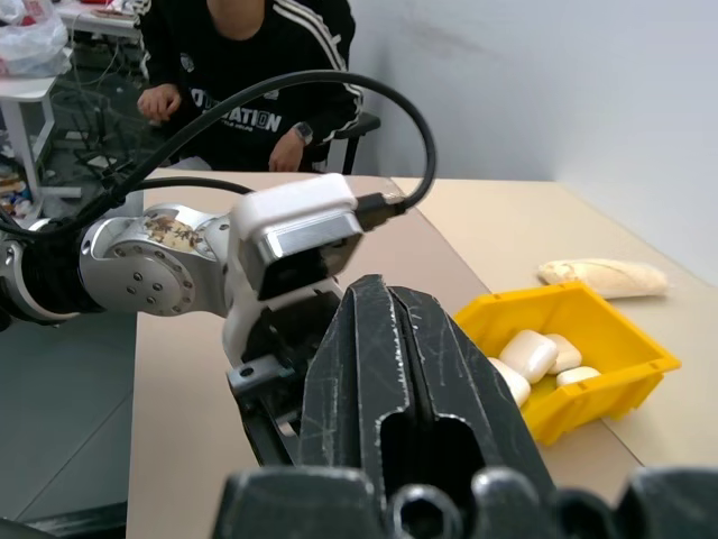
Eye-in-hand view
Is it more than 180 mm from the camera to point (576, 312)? Yes.
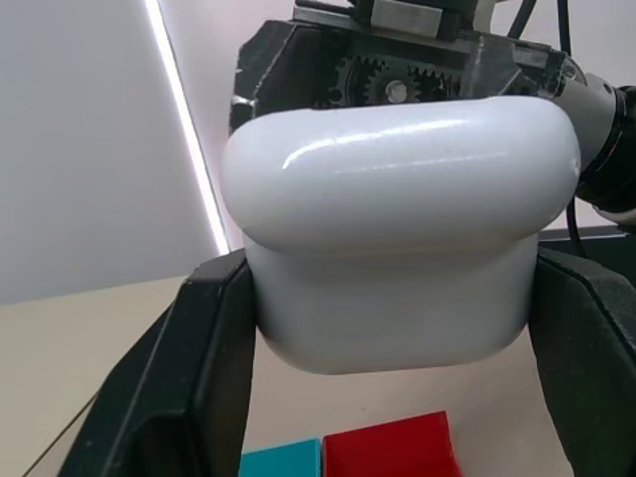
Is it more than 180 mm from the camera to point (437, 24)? No.
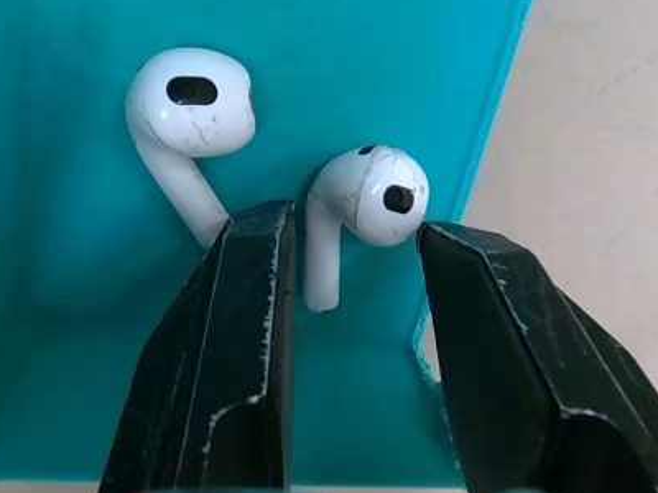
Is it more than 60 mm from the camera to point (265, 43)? Yes.
